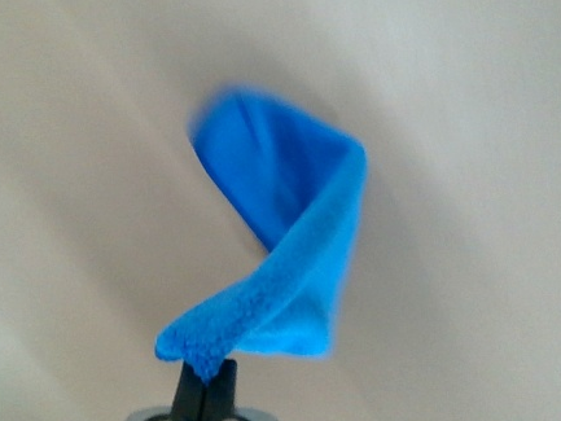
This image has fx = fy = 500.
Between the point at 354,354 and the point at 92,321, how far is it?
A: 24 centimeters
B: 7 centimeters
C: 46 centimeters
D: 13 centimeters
A
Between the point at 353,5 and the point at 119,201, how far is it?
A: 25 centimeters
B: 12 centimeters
A
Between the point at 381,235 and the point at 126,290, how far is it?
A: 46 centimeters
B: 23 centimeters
B
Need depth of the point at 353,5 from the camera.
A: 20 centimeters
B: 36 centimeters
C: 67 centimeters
B
